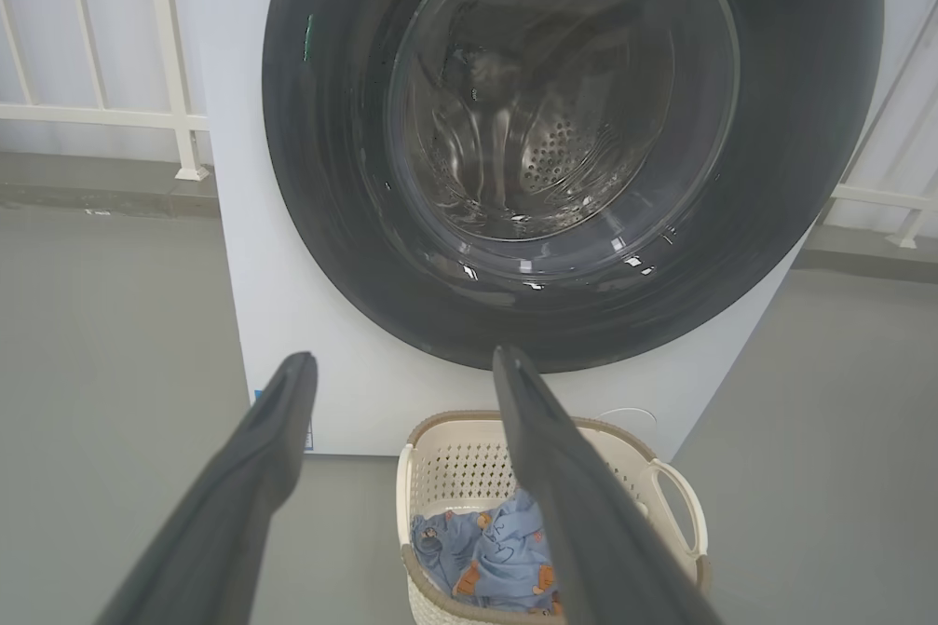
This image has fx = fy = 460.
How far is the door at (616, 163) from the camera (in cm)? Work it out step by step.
True size ≈ 48.6 cm
Edges: (272, 163), (847, 163)
Size in pixels = 847 − 272 = 575 px
Depth = focal length × true size ÷ size in pixels = 460 × 48.6 ÷ 575 = 38.9 cm
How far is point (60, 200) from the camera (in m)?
1.199
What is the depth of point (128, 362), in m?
0.771
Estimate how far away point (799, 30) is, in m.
0.328
